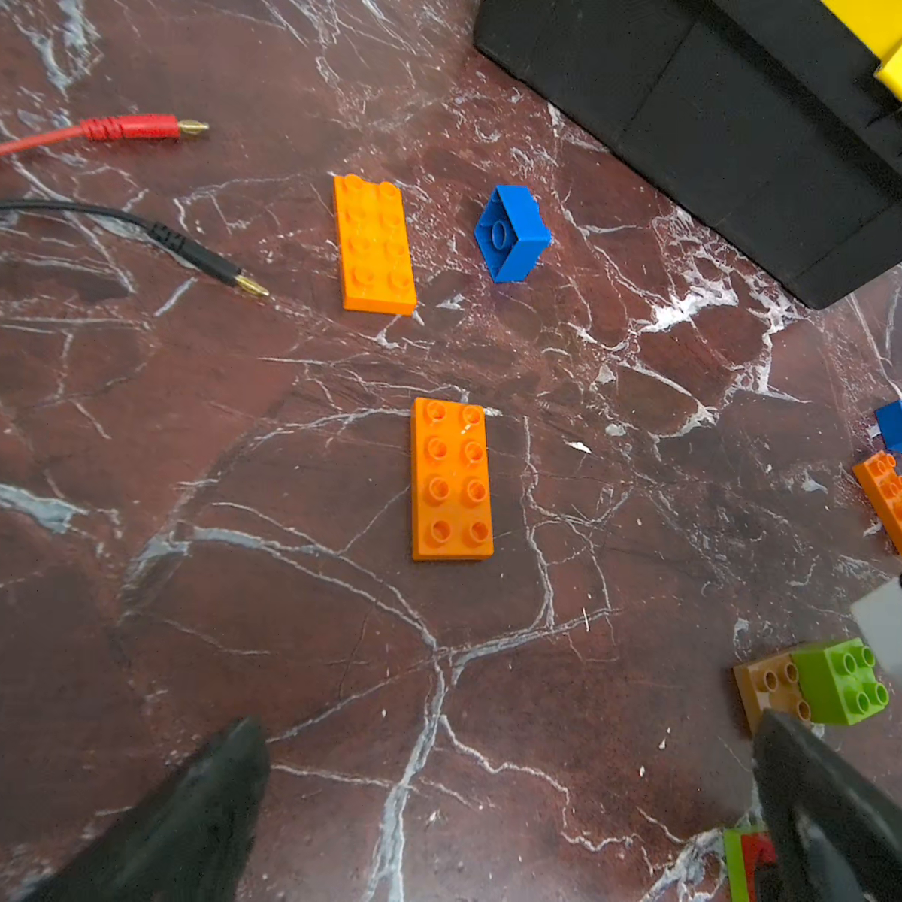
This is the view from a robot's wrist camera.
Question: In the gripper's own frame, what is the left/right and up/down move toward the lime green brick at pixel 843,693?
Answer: To center the lime green brick at pixel 843,693 on the tool axis, the gripper moves 15.9 cm to the right and 11.7 cm down.

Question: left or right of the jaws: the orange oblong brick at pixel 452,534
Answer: Left!

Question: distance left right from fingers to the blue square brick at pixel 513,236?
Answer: Should be 0.3 cm to the right.

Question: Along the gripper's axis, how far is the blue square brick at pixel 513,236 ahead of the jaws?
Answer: Something like 21.1 cm.

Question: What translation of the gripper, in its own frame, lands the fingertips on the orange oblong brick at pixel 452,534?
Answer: It's 2.2 cm to the left, 2.9 cm down and 10.1 cm forward in the gripper's frame.

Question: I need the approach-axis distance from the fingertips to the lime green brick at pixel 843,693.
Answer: About 10.2 cm, forward only.

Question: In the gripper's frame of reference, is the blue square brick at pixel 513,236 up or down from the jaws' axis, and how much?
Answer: It's 6.3 cm up.

